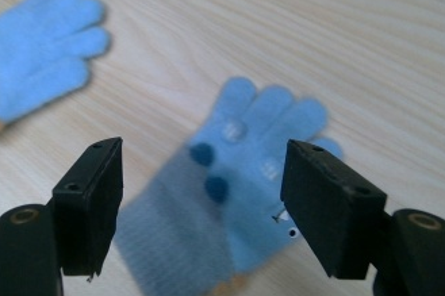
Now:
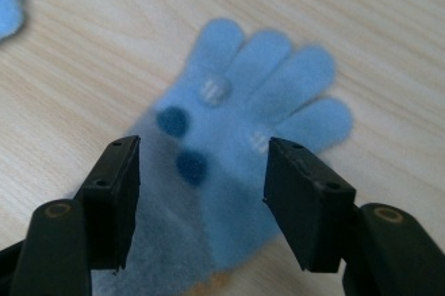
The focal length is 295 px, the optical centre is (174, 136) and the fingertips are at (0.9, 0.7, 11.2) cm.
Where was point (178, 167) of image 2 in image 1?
[206, 189]
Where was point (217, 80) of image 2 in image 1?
[235, 123]
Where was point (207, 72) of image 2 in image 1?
[228, 117]
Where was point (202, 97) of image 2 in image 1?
[224, 136]
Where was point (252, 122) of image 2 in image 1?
[263, 155]
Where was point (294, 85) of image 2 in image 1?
[295, 128]
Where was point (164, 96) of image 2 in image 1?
[194, 135]
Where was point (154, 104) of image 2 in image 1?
[187, 141]
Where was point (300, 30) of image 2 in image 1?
[300, 86]
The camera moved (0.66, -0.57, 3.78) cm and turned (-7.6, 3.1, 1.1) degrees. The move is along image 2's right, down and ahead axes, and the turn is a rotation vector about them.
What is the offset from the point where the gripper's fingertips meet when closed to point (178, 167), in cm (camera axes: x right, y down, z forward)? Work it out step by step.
Match in image 1: (206, 189)
Lens distortion: small
Without the rotation = (206, 189) rotated by (7.6, -3.1, -1.1) degrees = (190, 149)
Disparity in y = 149 - 167 = -18 px
Pixels from centre = 149 - 136 = 13 px
Depth = (focal length * move down - pixels from centre * move ahead) / disparity = (295 * (-0.57) - 13 * 3.78) / (-18) = (-168.15 - 49.14) / (-18) = -217.29 / (-18) = 12.1 cm
Right of the camera = (x - centre x) * depth / focal length = (178 - 174) * 12.1 / 295 = 0.2 cm
Down from the camera = (y - centre y) * depth / focal length = (167 - 136) * 12.1 / 295 = 1.3 cm
From the fingertips = (right, down, depth) - fingertips = (0.2, 1.3, 12.1) - (0.9, 0.7, 11.2) = (-0.7, 0.6, 0.9) cm
Between the fingers? maybe
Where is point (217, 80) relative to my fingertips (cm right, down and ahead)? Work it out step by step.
Match in image 1: (235, 123)
Lens distortion: small
Without the rotation = (235, 123) rotated by (7.6, -3.1, -1.1) degrees = (219, 83)
Disparity in y = 83 - 80 = 3 px, too small to triangulate
Estimated depth ~ 12.2 cm
Right of the camera = (x - centre x) * depth / focal length = (217 - 174) * 12.2 / 295 = 1.8 cm
Down from the camera = (y - centre y) * depth / focal length = (80 - 136) * 12.2 / 295 = -2.3 cm
From the fingertips = (right, down, depth) - fingertips = (1.8, -2.3, 12.2) - (0.9, 0.7, 11.2) = (0.9, -3.0, 1.0) cm
Between the fingers? no
